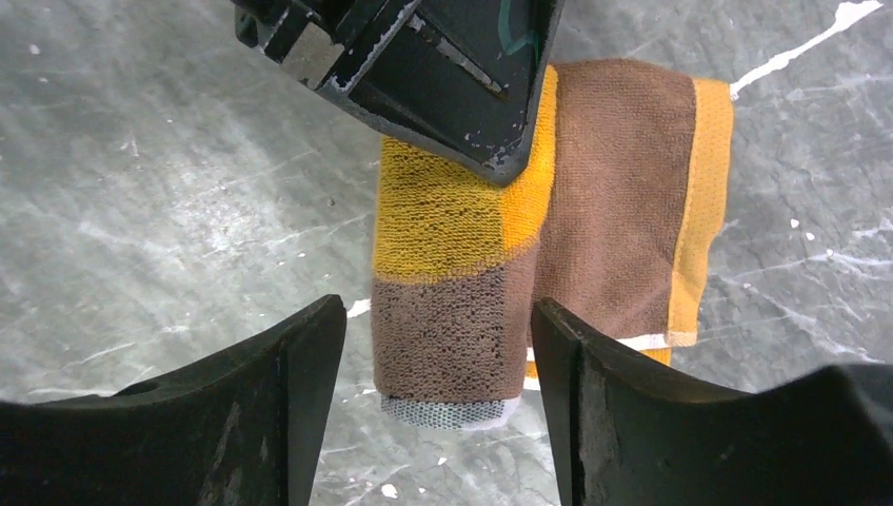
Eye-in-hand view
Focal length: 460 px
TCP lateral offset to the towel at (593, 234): 2.4 inches to the right
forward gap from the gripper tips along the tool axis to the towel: 1.7 inches
